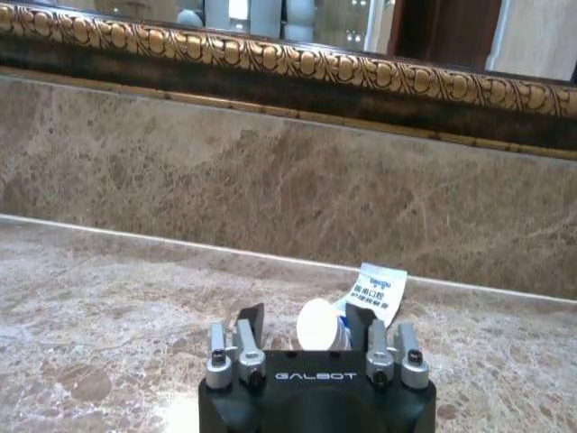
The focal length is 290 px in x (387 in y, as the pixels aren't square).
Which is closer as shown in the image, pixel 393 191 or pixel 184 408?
pixel 184 408

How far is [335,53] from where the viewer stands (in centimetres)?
29.8

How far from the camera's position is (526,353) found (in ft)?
0.836

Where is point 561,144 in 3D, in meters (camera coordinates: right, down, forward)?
(0.296, -0.064, 0.318)

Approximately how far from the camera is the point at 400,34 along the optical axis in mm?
1247

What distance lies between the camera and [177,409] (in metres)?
0.169

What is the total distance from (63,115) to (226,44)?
7.81 inches

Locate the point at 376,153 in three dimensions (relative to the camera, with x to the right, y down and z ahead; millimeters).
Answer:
(96, -57, 326)

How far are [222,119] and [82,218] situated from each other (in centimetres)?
19.4

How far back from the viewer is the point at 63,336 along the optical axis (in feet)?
0.669

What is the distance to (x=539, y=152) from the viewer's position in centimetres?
32.1

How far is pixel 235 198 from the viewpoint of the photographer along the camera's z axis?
1.118 ft

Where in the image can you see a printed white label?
(379, 289)

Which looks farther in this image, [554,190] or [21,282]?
[554,190]

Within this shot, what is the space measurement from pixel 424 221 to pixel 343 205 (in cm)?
9.4

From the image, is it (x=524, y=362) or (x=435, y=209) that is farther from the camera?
(x=435, y=209)

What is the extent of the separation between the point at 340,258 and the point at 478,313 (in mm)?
149

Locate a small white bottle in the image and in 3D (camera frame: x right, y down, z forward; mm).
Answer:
[317, 326], at (18, 52, 197)

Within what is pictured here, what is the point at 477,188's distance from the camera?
1.079ft
